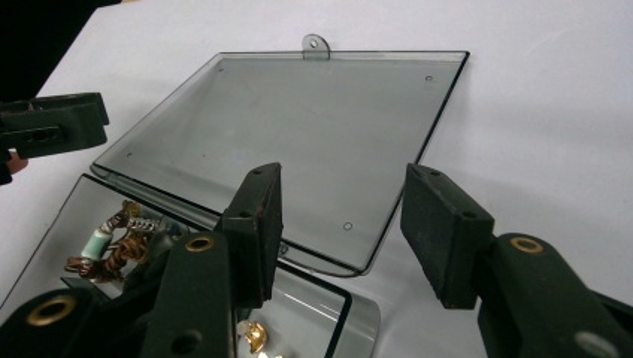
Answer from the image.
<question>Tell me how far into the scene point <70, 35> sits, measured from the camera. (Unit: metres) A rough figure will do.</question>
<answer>Measured from the camera, point <70, 35> is 0.46 metres away.</answer>
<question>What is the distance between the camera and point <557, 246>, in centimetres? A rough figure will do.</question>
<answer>The distance between the lens and point <557, 246> is 11 centimetres.</answer>
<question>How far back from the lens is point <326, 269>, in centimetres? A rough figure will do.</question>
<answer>The estimated depth of point <326, 269> from the camera is 15 centimetres.</answer>
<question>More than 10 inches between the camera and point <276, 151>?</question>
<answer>No</answer>
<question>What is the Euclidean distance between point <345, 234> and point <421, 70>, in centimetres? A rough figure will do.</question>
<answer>distance from point <345, 234> to point <421, 70> is roughly 9 centimetres</answer>
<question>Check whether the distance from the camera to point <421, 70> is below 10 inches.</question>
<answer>Yes</answer>
